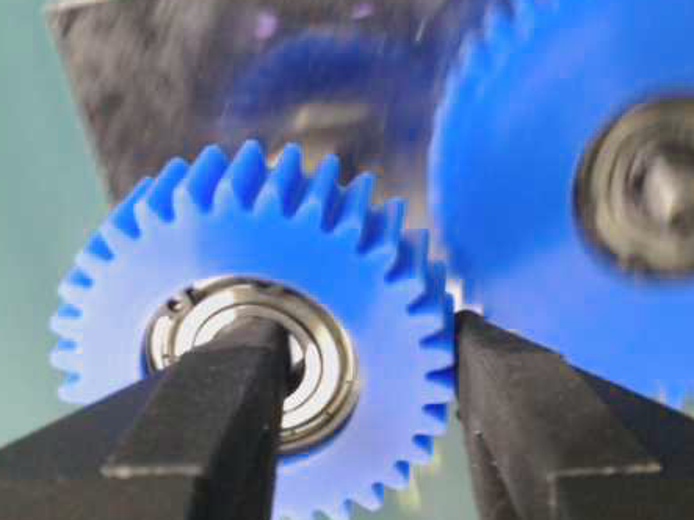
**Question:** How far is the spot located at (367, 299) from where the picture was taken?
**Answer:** 16.4cm.

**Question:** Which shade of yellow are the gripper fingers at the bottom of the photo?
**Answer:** They are black, not yellow.

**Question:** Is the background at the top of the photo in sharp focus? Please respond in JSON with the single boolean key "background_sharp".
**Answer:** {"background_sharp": false}

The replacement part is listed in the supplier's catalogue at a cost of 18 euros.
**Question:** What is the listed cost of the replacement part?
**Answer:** The replacement part is listed at 18 euros.

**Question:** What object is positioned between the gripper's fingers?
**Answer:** A toothed gear with a metal bearing

